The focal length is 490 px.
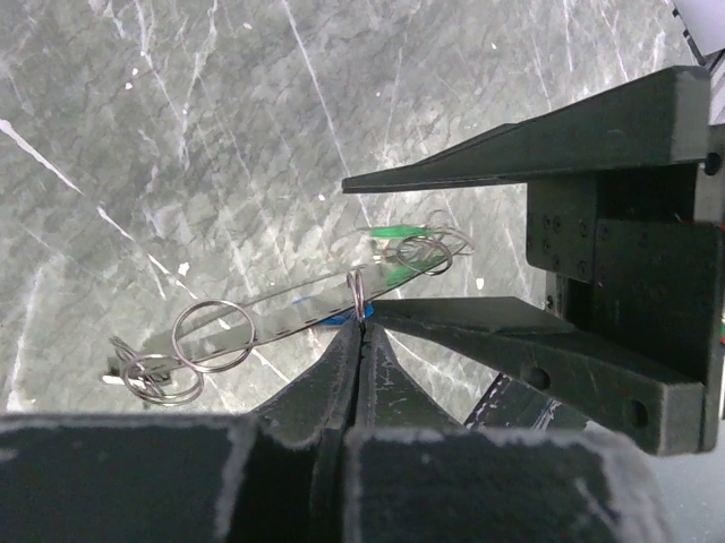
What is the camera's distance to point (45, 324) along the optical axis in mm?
300

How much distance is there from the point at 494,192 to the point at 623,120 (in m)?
0.328

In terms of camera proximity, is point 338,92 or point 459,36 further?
point 459,36

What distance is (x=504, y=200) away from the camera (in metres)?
0.444

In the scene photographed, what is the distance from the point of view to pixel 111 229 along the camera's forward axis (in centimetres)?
31.5

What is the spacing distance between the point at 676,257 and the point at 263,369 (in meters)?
0.284

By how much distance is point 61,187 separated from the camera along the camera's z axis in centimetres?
30.4

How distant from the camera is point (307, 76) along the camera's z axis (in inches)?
14.54

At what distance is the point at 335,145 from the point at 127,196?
15.1 cm

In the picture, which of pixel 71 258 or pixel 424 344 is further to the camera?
pixel 424 344

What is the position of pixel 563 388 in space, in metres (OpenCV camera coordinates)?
(0.061, 0.036, 0.145)

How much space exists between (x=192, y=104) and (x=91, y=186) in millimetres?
84

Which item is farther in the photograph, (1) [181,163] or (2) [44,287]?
(1) [181,163]

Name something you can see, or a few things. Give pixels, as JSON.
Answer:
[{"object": "green key", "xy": [397, 232]}]

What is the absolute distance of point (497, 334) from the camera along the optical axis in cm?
15.9

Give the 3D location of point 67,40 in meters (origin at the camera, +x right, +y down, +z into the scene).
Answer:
(-0.180, -0.142, 0.307)

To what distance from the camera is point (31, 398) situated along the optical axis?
11.65 inches

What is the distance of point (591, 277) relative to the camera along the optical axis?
0.531 ft
